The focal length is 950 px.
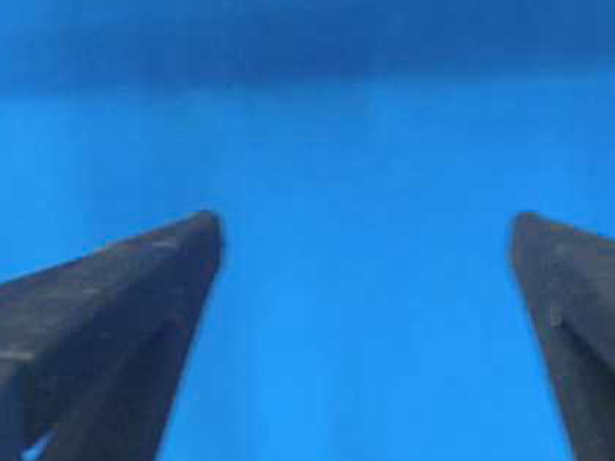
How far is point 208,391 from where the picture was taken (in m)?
0.236

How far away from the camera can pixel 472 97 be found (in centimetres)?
21.5

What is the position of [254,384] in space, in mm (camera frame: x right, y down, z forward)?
(-13, 38, 236)

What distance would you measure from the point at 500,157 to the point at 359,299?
0.156 ft

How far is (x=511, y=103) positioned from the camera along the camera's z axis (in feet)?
0.707

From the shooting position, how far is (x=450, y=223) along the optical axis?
223 mm

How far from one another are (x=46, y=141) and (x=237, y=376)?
2.84 inches

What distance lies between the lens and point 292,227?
0.737 feet

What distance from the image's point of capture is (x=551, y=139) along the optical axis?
21.8 centimetres

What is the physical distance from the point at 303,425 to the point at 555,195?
84 mm

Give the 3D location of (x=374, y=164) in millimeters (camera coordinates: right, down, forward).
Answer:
(15, -15, 220)

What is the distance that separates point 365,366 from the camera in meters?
0.234

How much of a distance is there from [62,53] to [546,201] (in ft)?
0.380

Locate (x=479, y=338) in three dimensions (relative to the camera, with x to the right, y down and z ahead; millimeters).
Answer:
(42, 26, 231)

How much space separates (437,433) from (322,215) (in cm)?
6.3

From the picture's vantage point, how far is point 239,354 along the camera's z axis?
234 mm

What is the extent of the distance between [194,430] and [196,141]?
7.3 cm

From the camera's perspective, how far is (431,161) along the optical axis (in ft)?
0.720
